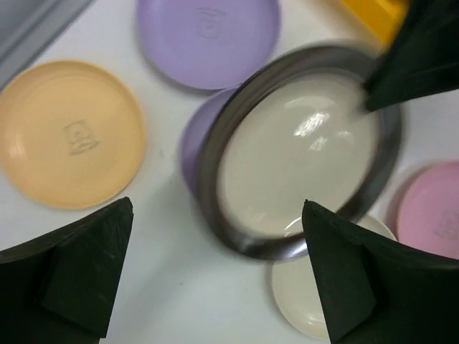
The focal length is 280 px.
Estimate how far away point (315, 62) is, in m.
0.212
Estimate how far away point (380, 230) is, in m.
0.430
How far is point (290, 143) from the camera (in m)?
0.246
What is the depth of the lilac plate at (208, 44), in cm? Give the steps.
Actual span: about 18.8 cm
Edge pixels: (141, 44), (275, 44)
Span in pixels = 275 - 141 = 134 px
Distance = focal length * actual span / span in pixels = 280 * 18.8 / 134 = 39.3 cm
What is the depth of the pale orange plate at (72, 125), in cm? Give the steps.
Actual span: about 20.0 cm
Edge pixels: (73, 61), (73, 208)
Span in pixels = 208 - 61 = 147 px
Distance = focal length * actual span / span in pixels = 280 * 20.0 / 147 = 38.1 cm
